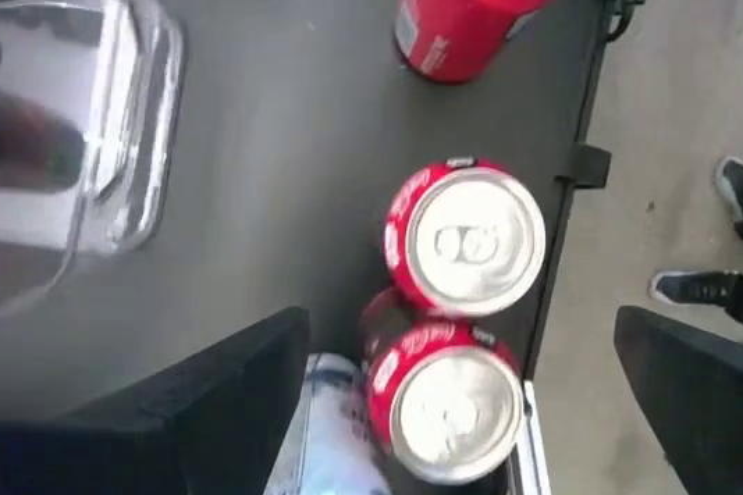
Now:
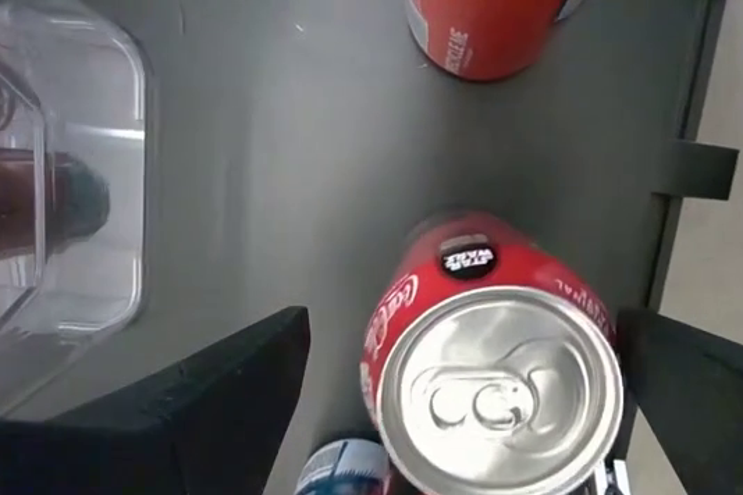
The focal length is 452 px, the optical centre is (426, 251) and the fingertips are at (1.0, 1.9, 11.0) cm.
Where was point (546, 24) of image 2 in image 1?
[500, 41]
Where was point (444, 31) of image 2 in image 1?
[430, 37]
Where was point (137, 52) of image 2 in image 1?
[180, 35]
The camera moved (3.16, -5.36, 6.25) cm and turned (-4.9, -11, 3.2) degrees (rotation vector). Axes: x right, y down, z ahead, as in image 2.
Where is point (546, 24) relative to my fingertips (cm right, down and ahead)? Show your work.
Match in image 1: (500, 41)
Lens distortion: small
Corrected for the turn = (500, 41) rotated by (4.9, 11, -3.2) degrees = (585, -27)
Parallax in y = -27 - 24 = -51 px
Pixels from centre = -27 - 251 = -278 px
Depth = (focal length * move down - pixels from centre * move ahead) / parallax = (452 * (-5.36) - (-278) * 6.25) / (-51) = (-2422.72 - (-1737.5)) / (-51) = -685.22 / (-51) = 13.4 cm
Right of the camera = (x - centre x) * depth / focal length = (546 - 426) * 13.4 / 452 = 3.6 cm
Down from the camera = (y - centre y) * depth / focal length = (24 - 251) * 13.4 / 452 = -6.7 cm
Offset = (right, down, depth) - fingertips = (3.6, -6.7, 13.4) - (1.0, 1.9, 11.0) = (2.6, -8.6, 2.4) cm
Would closing now pinch that exact spot? no
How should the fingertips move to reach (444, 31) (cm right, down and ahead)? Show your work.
Match in image 1: (430, 37)
Lens distortion: small
Corrected for the turn = (430, 37) rotated by (4.9, 11, -3.2) degrees = (506, -19)
Parallax in x = 506 - 444 = 62 px
Pixels from centre = 506 - 426 = 80 px
Depth = (focal length * move right - pixels from centre * move ahead) / parallax = (452 * 3.16 - 80 * 6.25) / 62 = (1428.32 - 500) / 62 = 928.32 / 62 = 15.0 cm
Right of the camera = (x - centre x) * depth / focal length = (444 - 426) * 15.0 / 452 = 0.6 cm
Down from the camera = (y - centre y) * depth / focal length = (31 - 251) * 15.0 / 452 = -7.3 cm
Offset = (right, down, depth) - fingertips = (0.6, -7.3, 15.0) - (1.0, 1.9, 11.0) = (-0.4, -9.2, 4.0) cm
Would closing now pinch that exact spot? no
